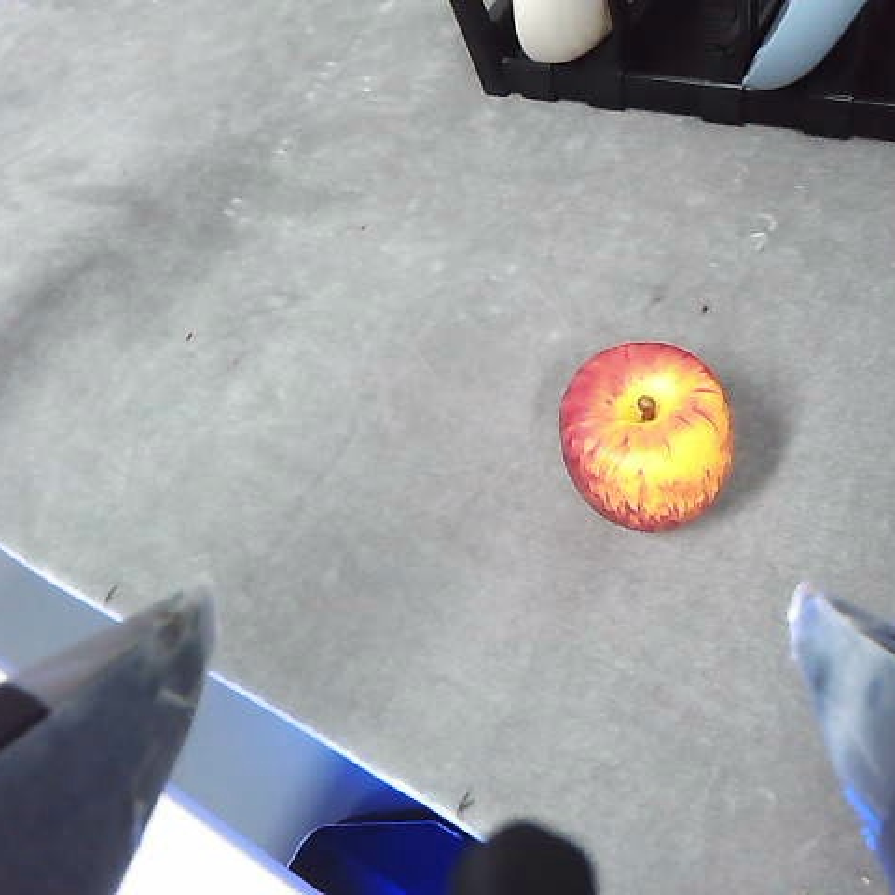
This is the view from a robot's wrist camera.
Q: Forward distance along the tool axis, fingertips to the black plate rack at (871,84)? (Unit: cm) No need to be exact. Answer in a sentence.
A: Looking down the gripper's axis, the fingertips are behind the black plate rack at (871,84) by 35 cm.
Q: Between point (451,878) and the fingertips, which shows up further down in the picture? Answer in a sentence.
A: In the picture, point (451,878) appears further down.
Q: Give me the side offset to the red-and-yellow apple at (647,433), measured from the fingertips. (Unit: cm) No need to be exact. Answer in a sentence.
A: The off-center distance of the red-and-yellow apple at (647,433) from the gripper centerline is 5 cm right.
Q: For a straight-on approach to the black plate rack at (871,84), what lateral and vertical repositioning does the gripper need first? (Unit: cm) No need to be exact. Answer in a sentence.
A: For the TCP to aim directly at the black plate rack at (871,84), the required in-plane correction is 18 cm right and 9 cm up.
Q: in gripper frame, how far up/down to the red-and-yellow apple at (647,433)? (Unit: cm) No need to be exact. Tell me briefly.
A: The gripper should go 4 cm down.
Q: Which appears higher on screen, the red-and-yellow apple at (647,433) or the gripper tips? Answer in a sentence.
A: In the image, the red-and-yellow apple at (647,433) appears higher than the gripper tips.
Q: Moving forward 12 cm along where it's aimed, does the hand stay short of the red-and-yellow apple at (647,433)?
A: Yes.
